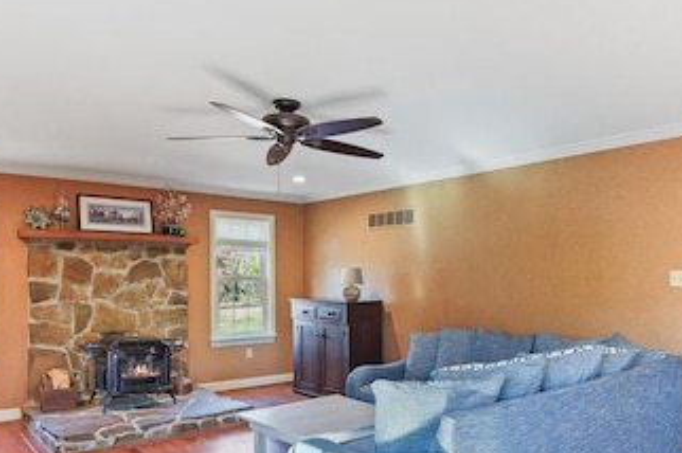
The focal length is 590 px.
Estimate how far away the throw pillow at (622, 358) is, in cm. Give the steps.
Edge pixels: (602, 356), (640, 356)
Real size ≈ 23.6 cm
Size in the image = 640 − 602 = 38 px
Depth = focal length × real size / size in the image = 590 × 23.6 / 38 = 366.4 cm
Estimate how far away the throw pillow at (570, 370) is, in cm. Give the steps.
Edge pixels: (543, 390), (604, 345)
Real size ≈ 41.0 cm
Size in the image = √((604 − 543)² + (390 − 345)²) = 76 px
Depth = focal length × real size / size in the image = 590 × 41.0 / 76 = 318.3 cm
